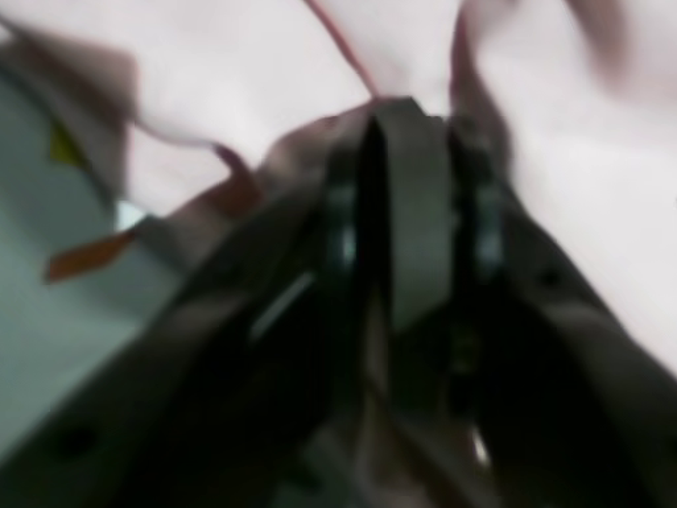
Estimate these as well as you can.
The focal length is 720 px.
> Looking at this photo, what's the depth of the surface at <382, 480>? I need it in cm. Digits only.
10.5
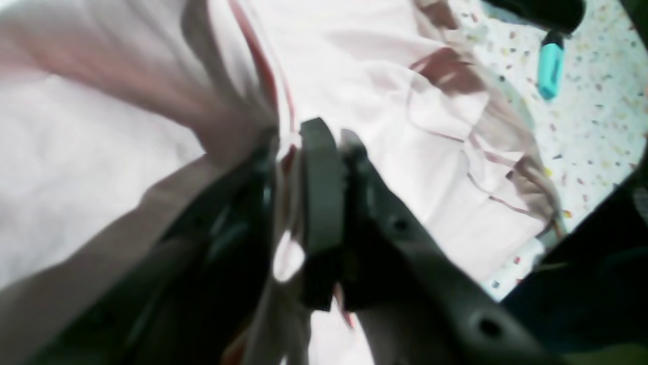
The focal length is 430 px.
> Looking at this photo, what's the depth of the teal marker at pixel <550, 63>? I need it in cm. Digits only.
44.8
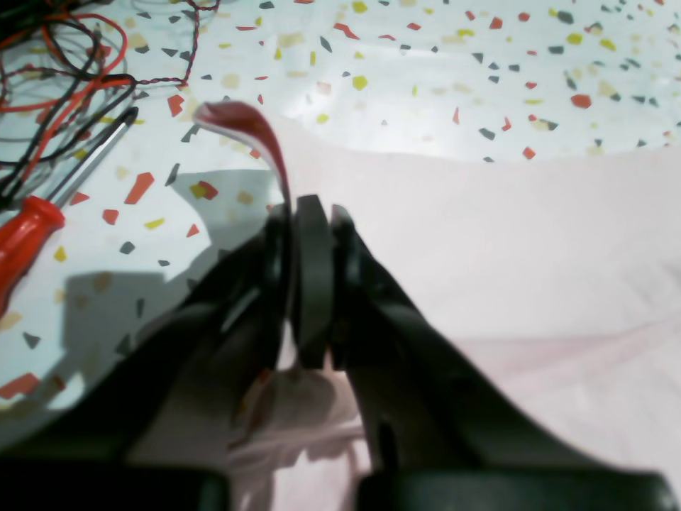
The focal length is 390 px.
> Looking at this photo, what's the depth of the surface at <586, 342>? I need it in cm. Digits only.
19.0
